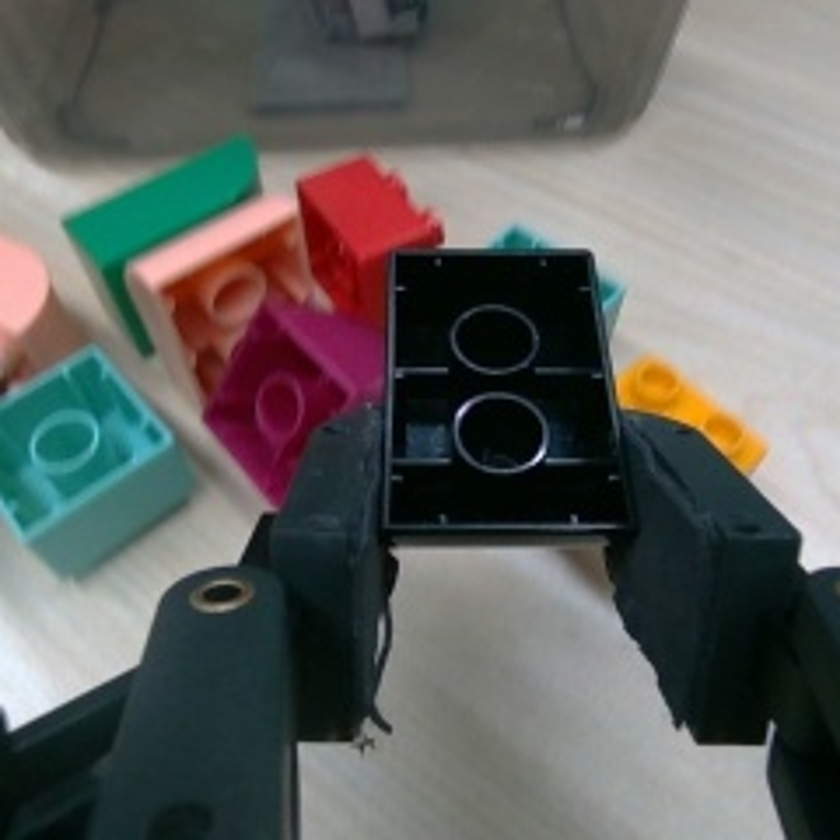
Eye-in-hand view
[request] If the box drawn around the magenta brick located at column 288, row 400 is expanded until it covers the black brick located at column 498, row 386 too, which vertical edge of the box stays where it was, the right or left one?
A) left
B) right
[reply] A
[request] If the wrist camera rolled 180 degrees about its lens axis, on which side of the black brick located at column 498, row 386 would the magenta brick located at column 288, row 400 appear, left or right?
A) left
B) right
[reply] B
